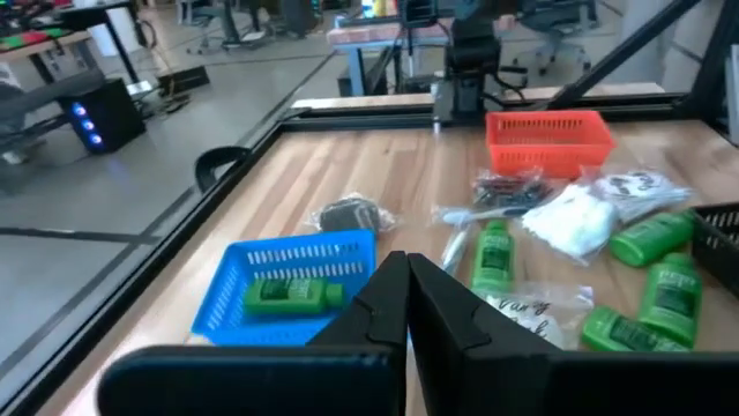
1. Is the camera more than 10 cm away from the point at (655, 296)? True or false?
true
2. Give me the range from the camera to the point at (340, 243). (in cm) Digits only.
38.9
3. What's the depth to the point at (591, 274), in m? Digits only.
0.373
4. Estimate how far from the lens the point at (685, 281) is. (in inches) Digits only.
12.7
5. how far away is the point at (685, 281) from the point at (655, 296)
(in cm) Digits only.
3.3
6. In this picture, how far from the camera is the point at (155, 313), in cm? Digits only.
40.6
